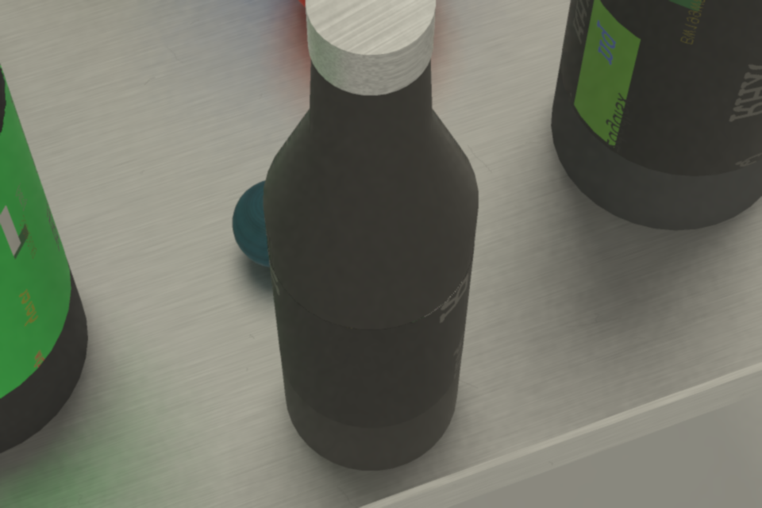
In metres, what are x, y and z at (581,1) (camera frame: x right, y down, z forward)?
(0.065, -0.082, 0.568)

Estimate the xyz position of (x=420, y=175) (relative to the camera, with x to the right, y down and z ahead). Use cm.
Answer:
(1.0, -2.0, 44.8)

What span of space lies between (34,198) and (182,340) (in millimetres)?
113

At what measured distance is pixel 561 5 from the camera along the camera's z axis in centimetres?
68.1

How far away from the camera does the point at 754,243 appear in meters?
0.633

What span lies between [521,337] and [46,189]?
0.601 feet

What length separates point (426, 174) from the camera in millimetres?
449

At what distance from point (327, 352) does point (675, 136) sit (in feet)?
0.488

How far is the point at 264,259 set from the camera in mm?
610

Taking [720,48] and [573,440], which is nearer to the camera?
[720,48]

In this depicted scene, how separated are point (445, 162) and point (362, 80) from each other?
0.197 ft

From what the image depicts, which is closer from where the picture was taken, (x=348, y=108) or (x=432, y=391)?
(x=348, y=108)

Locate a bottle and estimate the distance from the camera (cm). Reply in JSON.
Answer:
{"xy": [371, 240], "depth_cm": 45.6}

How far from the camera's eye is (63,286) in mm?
566

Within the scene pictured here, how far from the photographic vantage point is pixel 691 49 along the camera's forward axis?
534mm

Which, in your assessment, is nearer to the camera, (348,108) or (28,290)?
(348,108)

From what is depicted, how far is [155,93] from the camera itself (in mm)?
661

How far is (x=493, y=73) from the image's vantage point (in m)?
0.666
